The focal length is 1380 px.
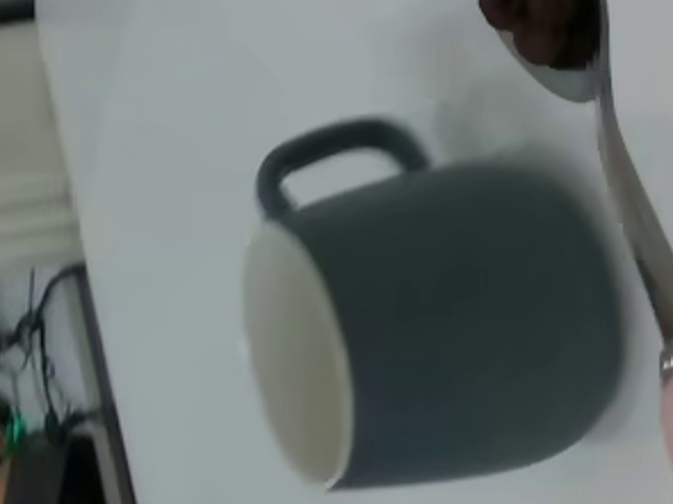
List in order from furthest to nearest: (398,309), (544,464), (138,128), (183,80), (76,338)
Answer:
(76,338) > (138,128) > (183,80) > (544,464) > (398,309)

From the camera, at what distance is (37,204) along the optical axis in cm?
95.4

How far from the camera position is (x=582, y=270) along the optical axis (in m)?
0.384

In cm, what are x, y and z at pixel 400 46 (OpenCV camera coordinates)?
(2.1, -7.0, 48.3)

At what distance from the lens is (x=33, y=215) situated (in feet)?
3.135

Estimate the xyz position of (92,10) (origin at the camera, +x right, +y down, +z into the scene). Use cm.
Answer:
(-14.5, -14.4, 82.4)

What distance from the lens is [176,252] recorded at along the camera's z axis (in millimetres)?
761

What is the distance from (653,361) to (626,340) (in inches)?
0.45

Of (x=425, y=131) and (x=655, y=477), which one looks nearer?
(x=655, y=477)

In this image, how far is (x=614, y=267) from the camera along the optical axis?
0.391 meters

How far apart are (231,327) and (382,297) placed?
34.8cm

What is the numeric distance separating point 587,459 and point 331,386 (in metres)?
0.095

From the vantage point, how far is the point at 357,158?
0.530m

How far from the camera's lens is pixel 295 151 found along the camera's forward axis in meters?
0.428

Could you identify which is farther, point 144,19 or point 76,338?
point 76,338

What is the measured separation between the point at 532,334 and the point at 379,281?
0.146 ft

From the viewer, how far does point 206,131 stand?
675 mm

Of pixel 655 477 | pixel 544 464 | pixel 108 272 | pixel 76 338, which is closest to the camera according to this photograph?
pixel 655 477

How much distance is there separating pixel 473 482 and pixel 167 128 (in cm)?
31.1

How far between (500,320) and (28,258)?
0.665 m

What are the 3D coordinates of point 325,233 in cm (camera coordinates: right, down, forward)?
(-0.3, -0.5, 36.9)

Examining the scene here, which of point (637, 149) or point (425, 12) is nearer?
point (637, 149)

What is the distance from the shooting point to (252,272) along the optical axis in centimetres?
40.5
